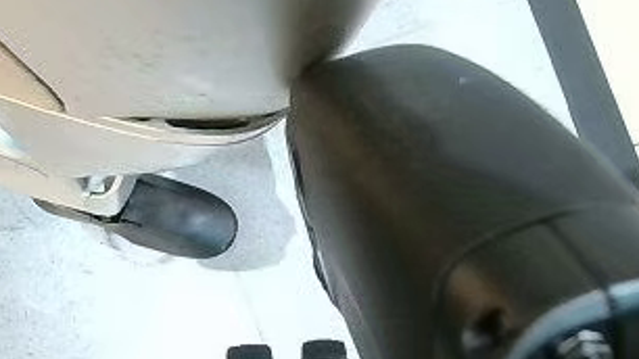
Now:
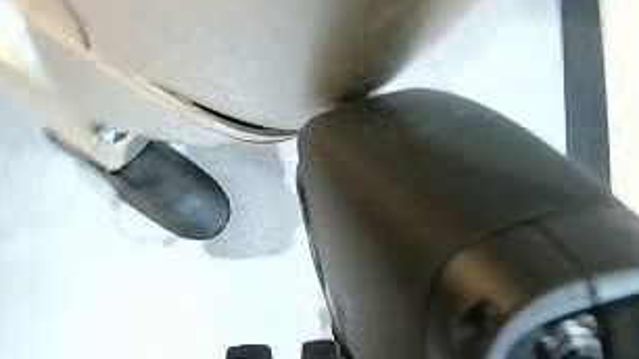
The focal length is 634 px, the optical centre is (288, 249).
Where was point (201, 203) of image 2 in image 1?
[205, 220]
